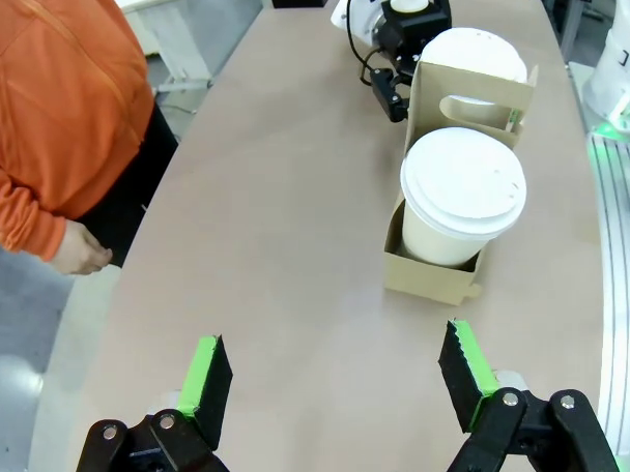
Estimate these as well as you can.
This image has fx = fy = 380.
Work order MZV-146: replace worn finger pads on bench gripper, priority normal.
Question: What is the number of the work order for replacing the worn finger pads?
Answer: The work order number is MZV-146.

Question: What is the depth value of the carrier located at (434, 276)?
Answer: Measured from the camera, the carrier located at (434, 276) is 0.327 m away.

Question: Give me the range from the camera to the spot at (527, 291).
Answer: In this image, the depth of the spot at (527, 291) is roughly 0.362 m.

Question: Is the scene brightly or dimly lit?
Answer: The scene is brightly lit.

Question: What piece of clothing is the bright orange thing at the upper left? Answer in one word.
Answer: Jacket

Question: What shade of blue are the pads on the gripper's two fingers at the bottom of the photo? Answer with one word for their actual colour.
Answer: Green

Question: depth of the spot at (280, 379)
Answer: The spot at (280, 379) has a depth from the camera of 0.371 m.

